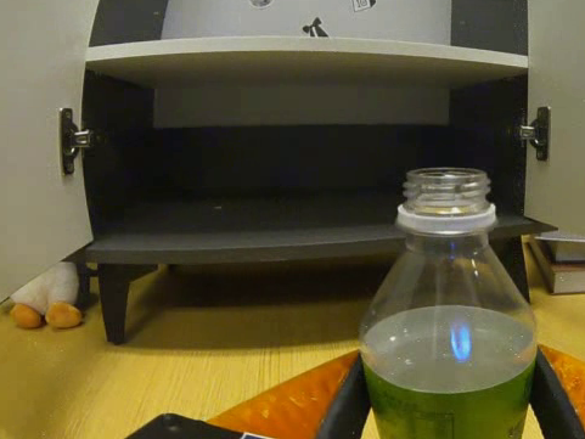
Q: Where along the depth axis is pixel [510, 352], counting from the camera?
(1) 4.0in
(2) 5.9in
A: (1)
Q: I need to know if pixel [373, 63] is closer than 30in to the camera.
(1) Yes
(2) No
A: (1)
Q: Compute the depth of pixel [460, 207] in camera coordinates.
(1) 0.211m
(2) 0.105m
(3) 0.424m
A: (2)
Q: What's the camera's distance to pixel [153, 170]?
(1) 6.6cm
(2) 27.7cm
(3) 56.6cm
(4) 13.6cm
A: (3)
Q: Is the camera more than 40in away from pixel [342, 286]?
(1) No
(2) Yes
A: (1)
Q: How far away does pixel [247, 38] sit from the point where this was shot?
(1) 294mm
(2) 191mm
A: (1)
